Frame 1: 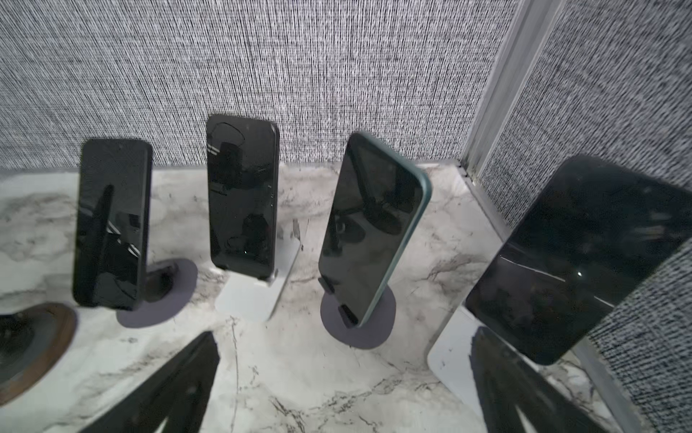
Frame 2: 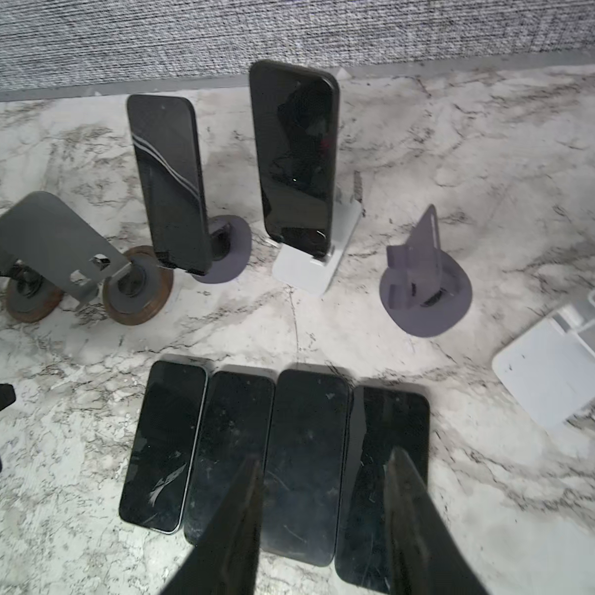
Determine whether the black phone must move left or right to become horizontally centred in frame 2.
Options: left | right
right
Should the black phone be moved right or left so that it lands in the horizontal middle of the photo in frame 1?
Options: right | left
right
